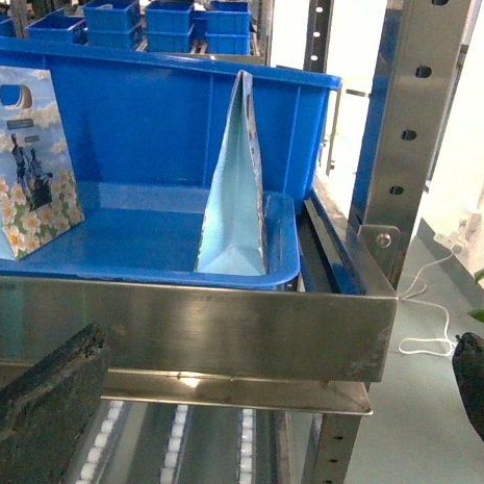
Q: how far to the flower gift bag at pixel x=18, y=161 from the fingertips
A: 13.5 inches
Q: Forward gap along the approach axis between gripper tips and the steel upright post at pixel x=412, y=109?
A: 10.6 inches
Q: Work out how far left or right the steel upright post at pixel x=412, y=109 is from the claw.
A: right: 4.9 inches
